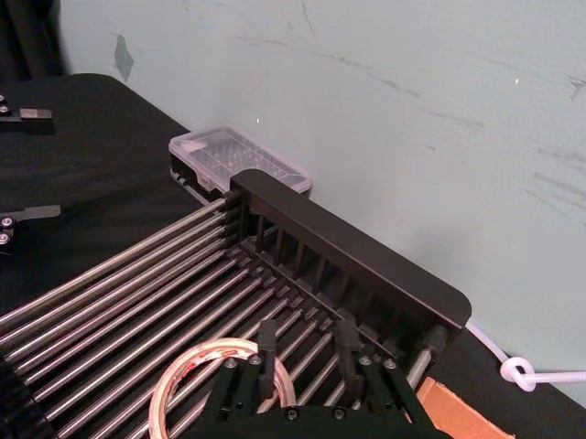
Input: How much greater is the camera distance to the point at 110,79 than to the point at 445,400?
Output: 414mm
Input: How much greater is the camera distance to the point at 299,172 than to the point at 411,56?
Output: 136mm
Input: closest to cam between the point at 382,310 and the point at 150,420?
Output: the point at 150,420
